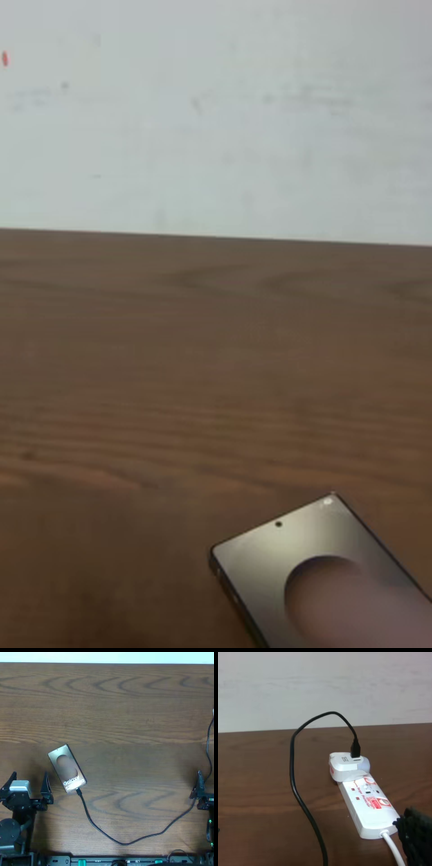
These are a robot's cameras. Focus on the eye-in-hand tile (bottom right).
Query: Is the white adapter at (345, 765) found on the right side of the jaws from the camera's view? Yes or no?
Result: Yes
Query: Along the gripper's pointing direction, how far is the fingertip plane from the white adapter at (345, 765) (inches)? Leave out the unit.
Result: 9.1
